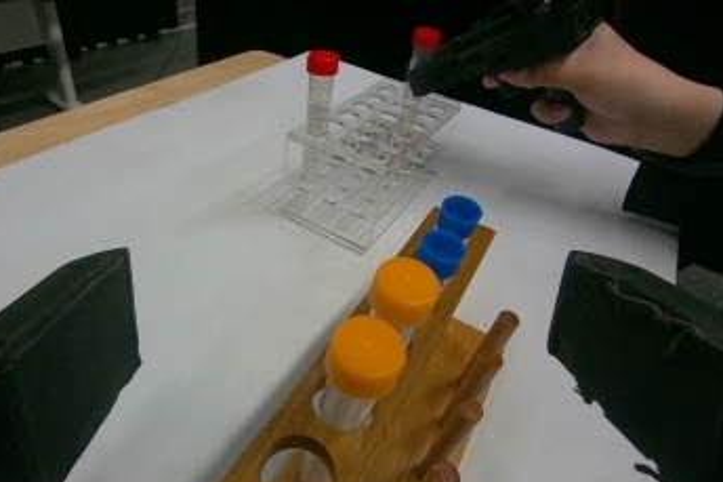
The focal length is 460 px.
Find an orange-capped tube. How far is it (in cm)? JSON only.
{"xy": [404, 291], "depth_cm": 14.1}
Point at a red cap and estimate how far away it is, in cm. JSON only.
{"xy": [324, 57], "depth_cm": 29.4}
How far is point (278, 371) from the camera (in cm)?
26.2
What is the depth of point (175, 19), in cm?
257.3
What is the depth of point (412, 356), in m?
0.171
